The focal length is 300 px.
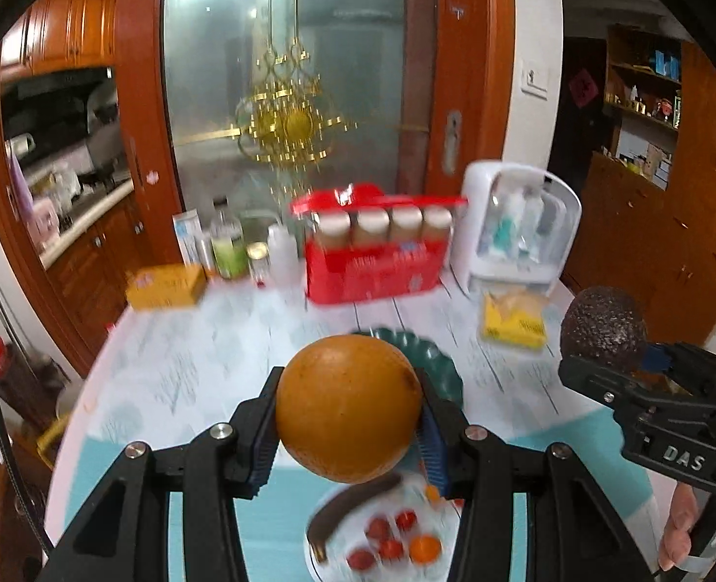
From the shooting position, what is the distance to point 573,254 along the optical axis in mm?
1913

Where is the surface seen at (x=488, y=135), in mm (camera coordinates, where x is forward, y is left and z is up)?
(592, -311, 366)

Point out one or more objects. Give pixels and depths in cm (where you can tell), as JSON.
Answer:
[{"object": "frosted glass door", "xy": [287, 81]}, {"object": "dark green dish", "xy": [444, 374], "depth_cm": 46.2}]

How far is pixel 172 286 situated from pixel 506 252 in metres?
0.727

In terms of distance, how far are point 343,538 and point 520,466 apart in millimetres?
331

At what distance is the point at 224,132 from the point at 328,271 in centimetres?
40.3

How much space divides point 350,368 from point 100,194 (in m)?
1.890

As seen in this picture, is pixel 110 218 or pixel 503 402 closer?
pixel 503 402

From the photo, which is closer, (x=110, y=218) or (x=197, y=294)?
(x=197, y=294)

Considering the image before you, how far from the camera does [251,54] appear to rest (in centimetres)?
45.7

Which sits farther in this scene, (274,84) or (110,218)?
(110,218)

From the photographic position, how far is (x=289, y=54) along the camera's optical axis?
1.549ft

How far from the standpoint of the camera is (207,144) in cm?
56.2

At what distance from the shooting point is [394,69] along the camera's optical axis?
52.8 cm

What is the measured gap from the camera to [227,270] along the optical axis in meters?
0.628

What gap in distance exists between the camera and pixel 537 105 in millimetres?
541

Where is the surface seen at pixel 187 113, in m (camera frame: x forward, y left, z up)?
(0.503, 0.372, 0.400)

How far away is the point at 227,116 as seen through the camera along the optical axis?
1.752ft
